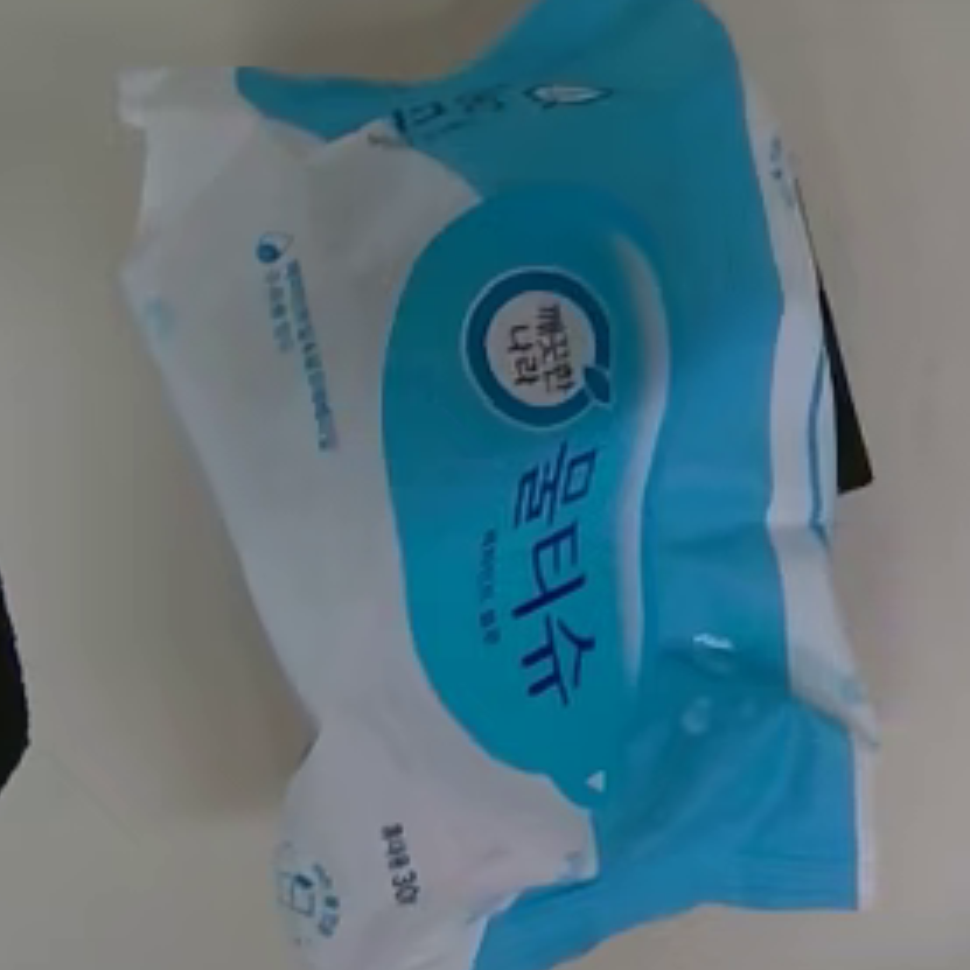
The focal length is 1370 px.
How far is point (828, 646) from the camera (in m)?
0.191
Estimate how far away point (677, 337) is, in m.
0.167
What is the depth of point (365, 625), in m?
0.161
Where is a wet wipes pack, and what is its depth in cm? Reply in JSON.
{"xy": [481, 327], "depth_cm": 15.7}
